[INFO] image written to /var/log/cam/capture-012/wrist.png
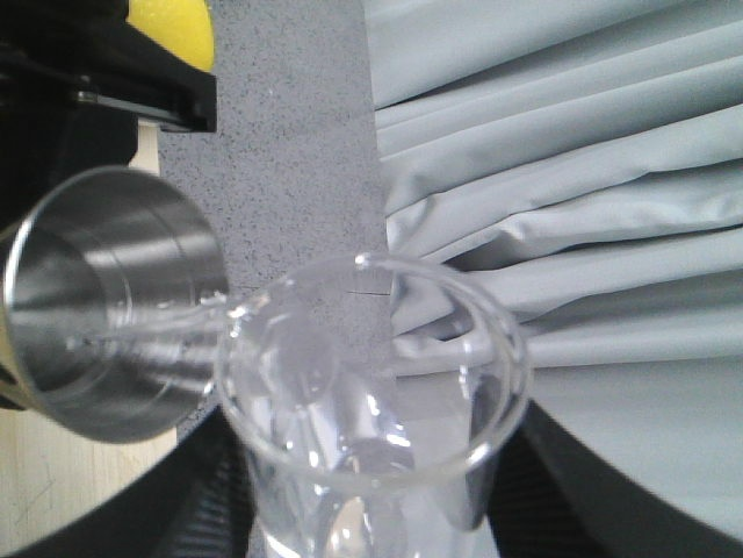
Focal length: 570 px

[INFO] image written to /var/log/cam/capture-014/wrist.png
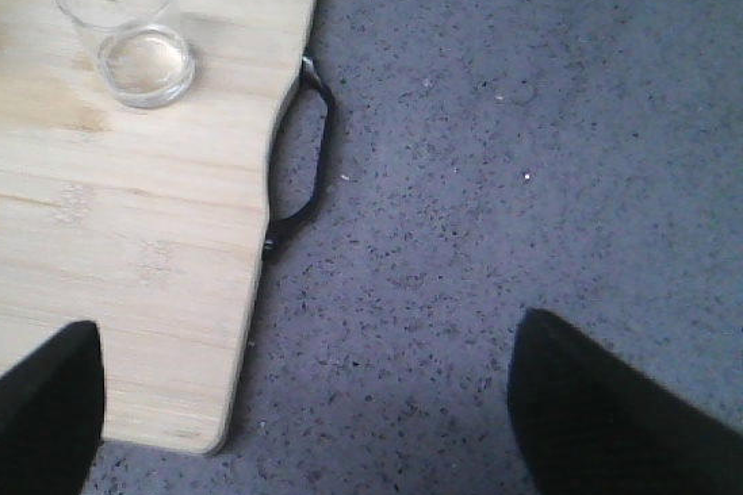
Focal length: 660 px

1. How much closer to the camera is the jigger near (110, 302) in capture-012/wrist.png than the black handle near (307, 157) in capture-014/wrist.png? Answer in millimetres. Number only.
204
